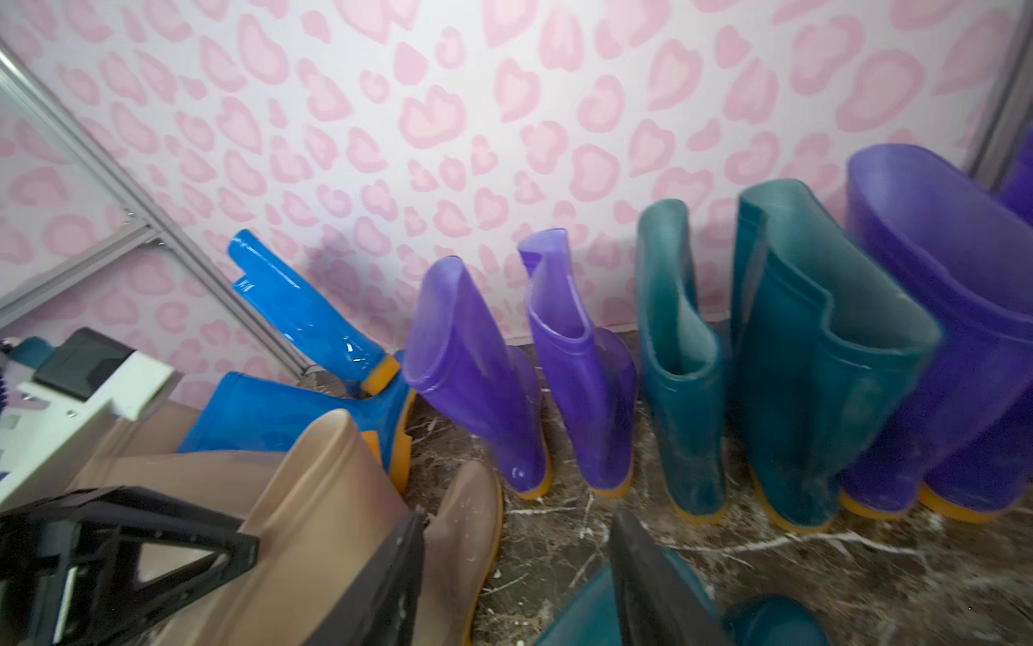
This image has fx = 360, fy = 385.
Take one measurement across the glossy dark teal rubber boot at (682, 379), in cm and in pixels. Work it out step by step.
Real size: about 29.4 cm
Opposite edges: (669, 200), (694, 521)
Apparent size = sqrt((694 - 669)^2 + (521 - 200)^2) = 322 px
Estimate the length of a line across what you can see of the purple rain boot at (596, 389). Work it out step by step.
Real size: about 27.7 cm
Opposite edges: (536, 233), (631, 479)
Apparent size = sqrt((631 - 536)^2 + (479 - 233)^2) = 264 px
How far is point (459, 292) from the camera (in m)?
0.343
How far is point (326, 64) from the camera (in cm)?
47.6
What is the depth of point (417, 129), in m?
0.506
